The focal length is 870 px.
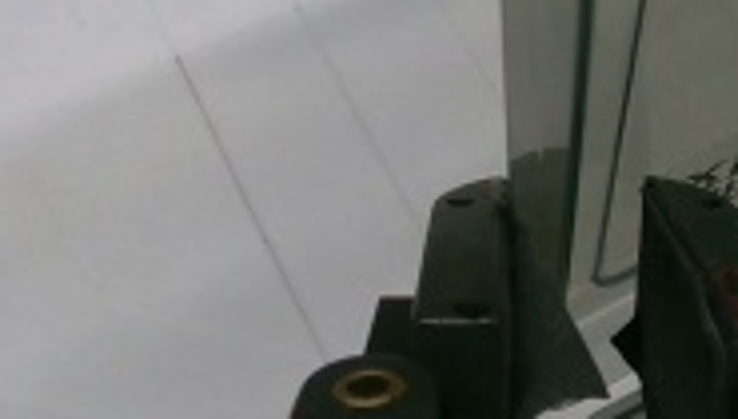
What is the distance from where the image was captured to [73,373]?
0.185 metres

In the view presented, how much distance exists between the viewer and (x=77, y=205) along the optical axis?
199mm

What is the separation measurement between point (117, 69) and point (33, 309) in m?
0.058

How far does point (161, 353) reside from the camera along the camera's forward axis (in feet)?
0.606

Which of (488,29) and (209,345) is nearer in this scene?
(209,345)

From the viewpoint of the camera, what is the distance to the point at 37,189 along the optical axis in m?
0.202

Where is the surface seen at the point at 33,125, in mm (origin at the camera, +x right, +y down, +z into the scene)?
(-74, -19, 208)

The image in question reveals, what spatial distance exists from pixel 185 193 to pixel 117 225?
16 mm

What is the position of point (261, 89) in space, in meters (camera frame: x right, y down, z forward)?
(-0.024, -0.028, 0.205)

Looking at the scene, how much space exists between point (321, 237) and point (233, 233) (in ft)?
0.062

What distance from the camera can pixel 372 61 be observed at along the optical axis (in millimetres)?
205

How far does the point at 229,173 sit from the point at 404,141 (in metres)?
0.039

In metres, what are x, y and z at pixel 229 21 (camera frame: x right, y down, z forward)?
(-0.032, -0.045, 0.213)

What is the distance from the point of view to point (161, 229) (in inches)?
7.67

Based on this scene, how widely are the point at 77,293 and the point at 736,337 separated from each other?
0.153 meters

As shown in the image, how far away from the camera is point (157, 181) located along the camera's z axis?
199mm

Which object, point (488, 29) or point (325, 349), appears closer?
point (325, 349)

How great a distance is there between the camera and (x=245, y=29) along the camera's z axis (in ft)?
0.694

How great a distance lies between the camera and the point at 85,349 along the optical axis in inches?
7.35

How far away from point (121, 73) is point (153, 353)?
67 mm
